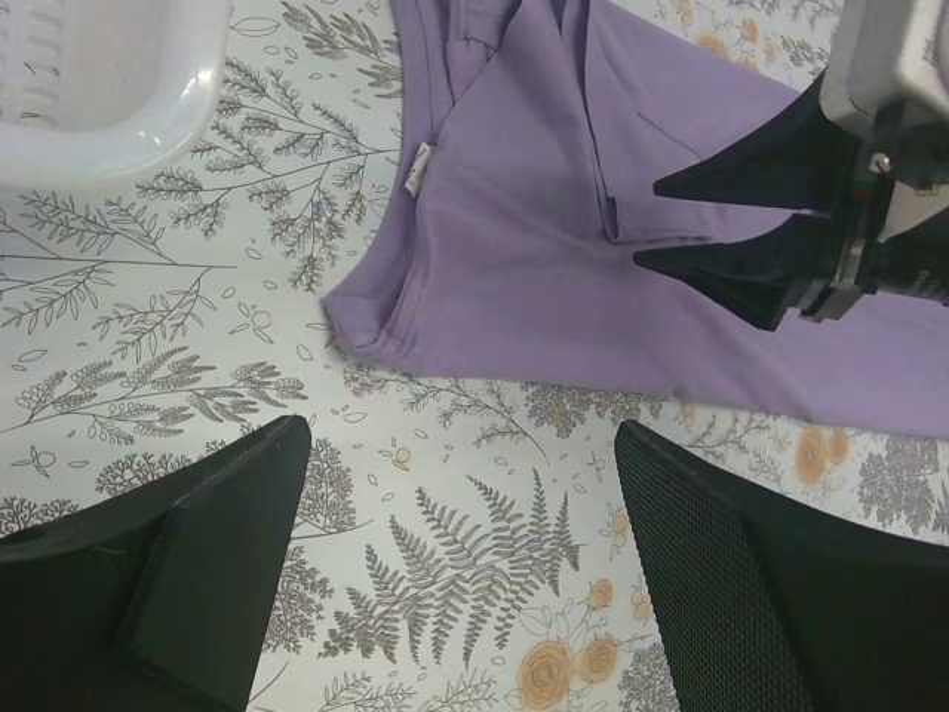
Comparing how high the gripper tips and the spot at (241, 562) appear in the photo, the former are higher.
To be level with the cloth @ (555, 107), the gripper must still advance 0.245 meters.
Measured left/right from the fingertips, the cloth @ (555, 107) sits 0.053 meters to the right.
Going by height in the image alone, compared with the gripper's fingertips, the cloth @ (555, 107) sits higher.
